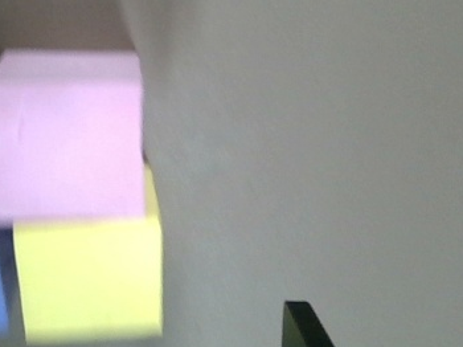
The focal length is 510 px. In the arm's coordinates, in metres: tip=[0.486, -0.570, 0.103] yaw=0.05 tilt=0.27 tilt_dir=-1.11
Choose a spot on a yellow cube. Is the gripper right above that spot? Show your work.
Yellow cube: pixel (89, 273)
Where the gripper would land: (125, 237)
Error right in the image ≈ -0.017 m
Error up in the image ≈ -0.017 m
Image right, in the arm's axes = (cos(yaw), sin(yaw)) = (cos(0.05), sin(0.05)) = (0.999, 0.050)
Image up, in the arm's axes = (-sin(yaw), cos(yaw)) = (-0.050, 0.999)
Move = error right × image right + error up × image up = -0.017 × (0.999, 0.050) + (-0.017) × (-0.050, 0.999) = (-0.016, -0.018) m
New position = tip + move = (0.486, -0.570) + (-0.016, -0.018) = (0.470, -0.588) m
Length of the move = √((-0.016)² + (-0.018)²) = 0.024 m
Lined up (within 0.02 m)? 0.024 ≥ 0.02, so no
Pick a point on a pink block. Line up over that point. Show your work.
Pink block: pixel (62, 110)
Where the gripper would land: (125, 237)
Error right in the image ≈ -0.021 m
Error up in the image ≈ 0.057 m
Image right, in the arm's axes = (cos(yaw), sin(yaw)) = (cos(0.05), sin(0.05)) = (0.999, 0.050)
Image up, in the arm's axes = (-sin(yaw), cos(yaw)) = (-0.050, 0.999)
Move = error right × image right + error up × image up = -0.021 × (0.999, 0.050) + 0.057 × (-0.050, 0.999) = (-0.024, 0.056) m
New position = tip + move = (0.486, -0.570) + (-0.024, 0.056) = (0.462, -0.514) m
Length of the move = √((-0.024)² + 0.056²) = 0.061 m
Lined up already (within 0.02 m)? 0.061 ≥ 0.02, so no
